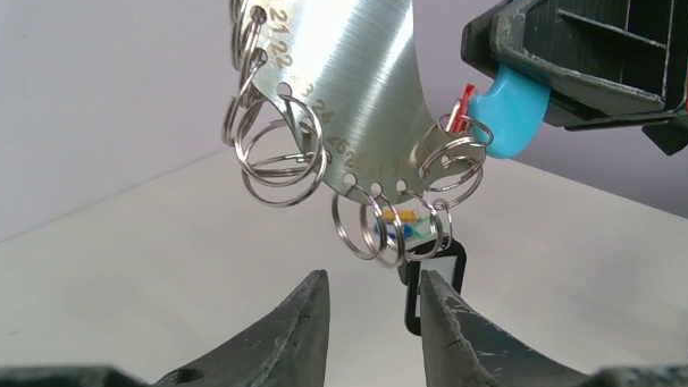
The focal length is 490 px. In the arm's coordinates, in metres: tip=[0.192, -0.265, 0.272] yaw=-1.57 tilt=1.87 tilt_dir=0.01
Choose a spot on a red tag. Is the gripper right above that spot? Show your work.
Red tag: at (462, 109)
Going straight down, the gripper lands at: (373, 283)
Offset right in the picture ≈ 0.028 m
Offset up in the picture ≈ 0.035 m
Picture right, in the arm's axes = (cos(yaw), sin(yaw)) = (cos(-1.57), sin(-1.57)) = (0.001, -1.000)
Picture up, in the arm's axes = (-sin(yaw), cos(yaw)) = (1.000, 0.001)
Move = offset right × picture right + offset up × picture up = 0.028 × (0.001, -1.000) + 0.035 × (1.000, 0.001) = (0.035, -0.028) m
Goal = tip + move = (0.192, -0.265) + (0.035, -0.028) = (0.227, -0.293) m
Distance to move = √(0.035² + (-0.028)²) = 0.045 m
Lined up (within 0.02 m)? 0.045 ≥ 0.02, so no
